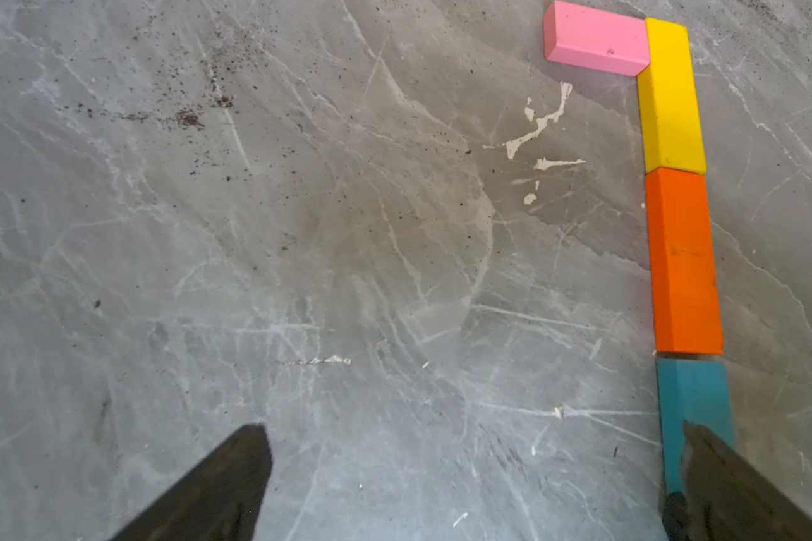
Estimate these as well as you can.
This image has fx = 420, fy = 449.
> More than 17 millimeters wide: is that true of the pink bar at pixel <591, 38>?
Yes
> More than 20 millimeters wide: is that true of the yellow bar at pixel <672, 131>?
Yes
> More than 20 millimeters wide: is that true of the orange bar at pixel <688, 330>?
Yes
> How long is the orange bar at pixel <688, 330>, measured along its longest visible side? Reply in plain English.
That's around 89 millimeters.
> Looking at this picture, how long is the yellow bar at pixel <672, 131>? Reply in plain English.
About 90 millimeters, I think.
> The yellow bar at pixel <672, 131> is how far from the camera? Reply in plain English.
The depth is 238 millimeters.
